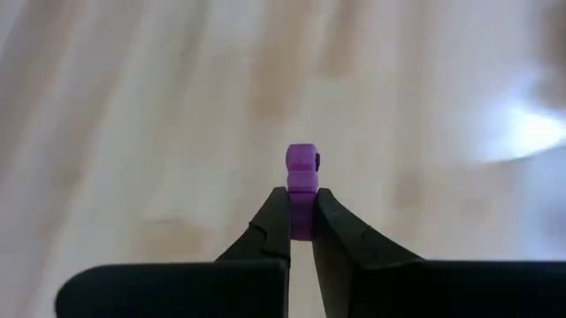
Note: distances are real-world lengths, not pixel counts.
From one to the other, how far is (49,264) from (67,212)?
0.031 m

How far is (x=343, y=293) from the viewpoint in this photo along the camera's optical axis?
6.9cm

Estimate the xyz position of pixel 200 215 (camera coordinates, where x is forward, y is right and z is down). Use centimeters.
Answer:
(19.4, -5.4, 3.8)

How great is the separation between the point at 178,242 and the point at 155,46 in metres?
0.144

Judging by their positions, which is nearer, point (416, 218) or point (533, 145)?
point (416, 218)

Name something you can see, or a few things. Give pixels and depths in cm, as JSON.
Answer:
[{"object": "purple Halloween decoration", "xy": [302, 166], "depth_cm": 10.4}]

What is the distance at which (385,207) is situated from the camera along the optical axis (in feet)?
0.724

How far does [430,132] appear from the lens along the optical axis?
0.243 metres

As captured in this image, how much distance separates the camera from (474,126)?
253 millimetres

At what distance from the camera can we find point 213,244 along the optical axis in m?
0.192

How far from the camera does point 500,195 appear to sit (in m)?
0.242

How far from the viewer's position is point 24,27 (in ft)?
0.651

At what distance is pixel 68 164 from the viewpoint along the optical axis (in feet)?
0.608

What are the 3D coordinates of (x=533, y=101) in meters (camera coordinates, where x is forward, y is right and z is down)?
(0.272, 0.242, -0.055)

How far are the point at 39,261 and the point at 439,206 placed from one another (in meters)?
0.279

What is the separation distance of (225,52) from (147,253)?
0.508 ft

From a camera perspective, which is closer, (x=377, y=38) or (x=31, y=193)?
(x=31, y=193)

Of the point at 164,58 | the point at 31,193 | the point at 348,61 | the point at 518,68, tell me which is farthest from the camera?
the point at 518,68
